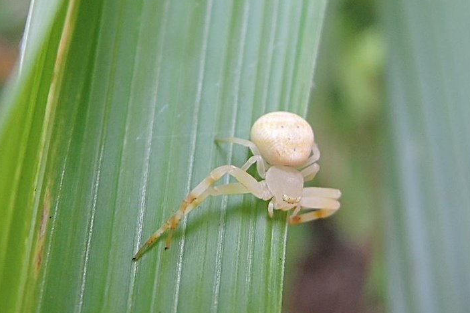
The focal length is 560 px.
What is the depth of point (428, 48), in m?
0.043
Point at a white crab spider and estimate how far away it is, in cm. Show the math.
Pixel: (277, 171)
Opposite edges: (134, 255), (319, 153)
Span in pixels = √((319 - 134)² + (255 - 153)²) = 211 px
Physical span ≈ 1.2 cm
Distance = focal length · physical span / span in pixels = 560 · 1.2 / 211 = 3.2 cm
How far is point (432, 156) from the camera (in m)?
0.042
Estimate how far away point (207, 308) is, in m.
0.025
